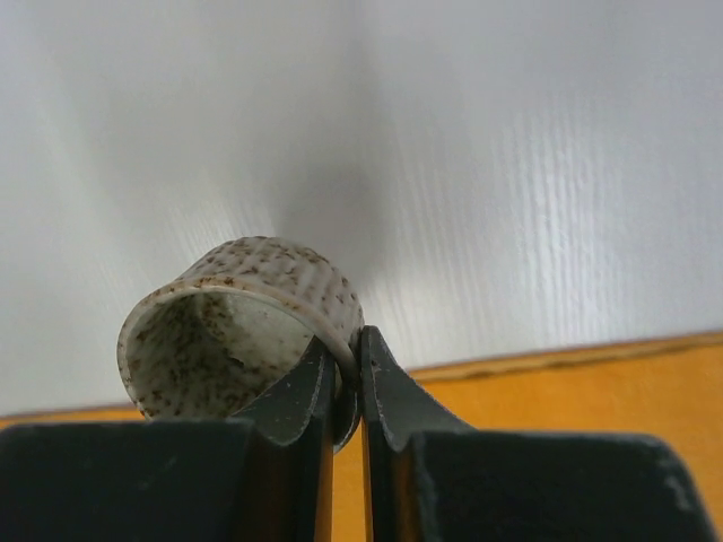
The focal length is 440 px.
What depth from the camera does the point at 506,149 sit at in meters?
0.162

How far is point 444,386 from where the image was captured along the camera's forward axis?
0.203m

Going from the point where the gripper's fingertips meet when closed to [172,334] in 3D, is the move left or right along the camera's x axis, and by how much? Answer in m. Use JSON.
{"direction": "left", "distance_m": 0.059}

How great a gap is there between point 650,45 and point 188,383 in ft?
0.624

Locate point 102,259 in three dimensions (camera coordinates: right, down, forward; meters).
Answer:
(-0.121, -0.007, 0.205)

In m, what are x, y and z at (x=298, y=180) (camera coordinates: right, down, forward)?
(-0.025, -0.038, 0.178)

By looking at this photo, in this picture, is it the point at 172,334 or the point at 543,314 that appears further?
the point at 543,314

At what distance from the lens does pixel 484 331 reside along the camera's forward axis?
0.624 ft

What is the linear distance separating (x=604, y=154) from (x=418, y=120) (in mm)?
68

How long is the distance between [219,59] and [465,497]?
0.177m

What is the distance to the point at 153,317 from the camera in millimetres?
130

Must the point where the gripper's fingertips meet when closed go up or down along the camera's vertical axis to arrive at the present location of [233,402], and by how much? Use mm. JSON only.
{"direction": "down", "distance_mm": 25}

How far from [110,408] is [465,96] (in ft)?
0.775

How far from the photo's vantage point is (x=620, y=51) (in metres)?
0.146

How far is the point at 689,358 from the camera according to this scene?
0.592ft

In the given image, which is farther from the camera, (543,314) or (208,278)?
(543,314)

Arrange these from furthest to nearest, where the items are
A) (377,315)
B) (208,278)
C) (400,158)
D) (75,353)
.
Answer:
(75,353)
(377,315)
(400,158)
(208,278)

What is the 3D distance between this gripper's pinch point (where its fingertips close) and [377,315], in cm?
4.7

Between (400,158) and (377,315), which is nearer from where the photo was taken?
(400,158)

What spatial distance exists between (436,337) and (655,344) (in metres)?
0.089

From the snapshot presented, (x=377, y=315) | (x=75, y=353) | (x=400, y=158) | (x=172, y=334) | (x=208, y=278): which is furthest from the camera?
(x=75, y=353)

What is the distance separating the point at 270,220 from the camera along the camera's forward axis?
18.6cm

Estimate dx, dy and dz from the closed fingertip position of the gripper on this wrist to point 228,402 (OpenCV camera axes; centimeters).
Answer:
(-4.3, 2.5, 0.6)

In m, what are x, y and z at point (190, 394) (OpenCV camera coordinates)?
(-0.057, 0.040, 0.148)

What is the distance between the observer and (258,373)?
0.538 ft

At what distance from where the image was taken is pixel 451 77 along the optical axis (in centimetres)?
15.6

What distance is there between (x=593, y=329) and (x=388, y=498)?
164mm
